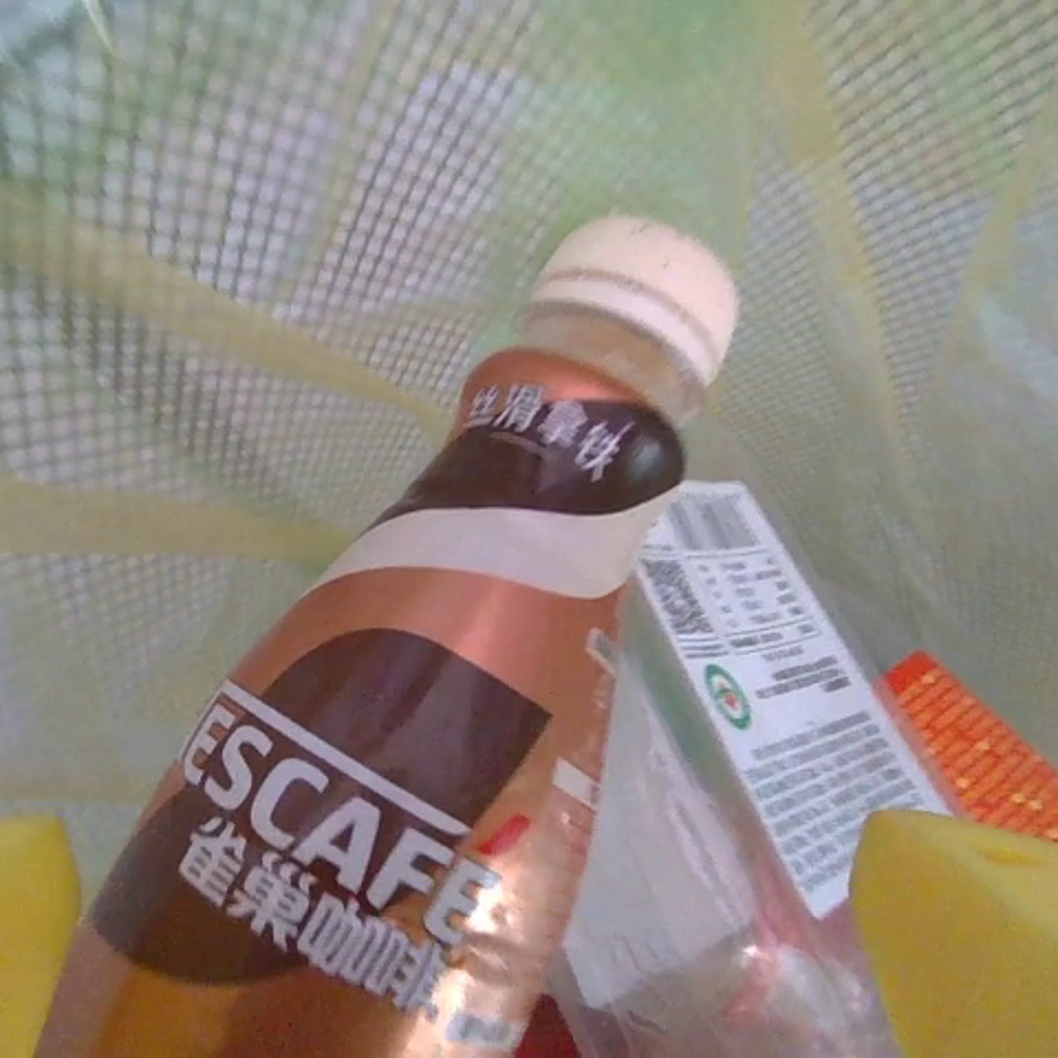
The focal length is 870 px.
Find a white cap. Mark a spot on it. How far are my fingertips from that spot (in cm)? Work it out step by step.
Where the fingertips would meet: at (462, 859), depth ≈ 9.3 cm
White cap: at (635, 270), depth ≈ 12.7 cm
Ahead = object depth - fingertip depth = 12.7 - 9.3 = 3.4 cm
Right of the fingertips ≈ 2.6 cm
Down from the fingertips ≈ -7.4 cm
Straight-line distance = √(ahead² + right² + down²) = √(3.4² + 2.6² + (-7.4)²) = 8.5 cm
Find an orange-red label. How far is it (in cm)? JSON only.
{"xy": [1008, 787], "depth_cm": 18.9}
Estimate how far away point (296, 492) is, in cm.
15.9
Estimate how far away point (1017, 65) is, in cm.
11.1
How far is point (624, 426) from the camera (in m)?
0.120
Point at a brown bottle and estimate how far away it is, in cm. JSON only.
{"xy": [347, 871], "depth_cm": 9.5}
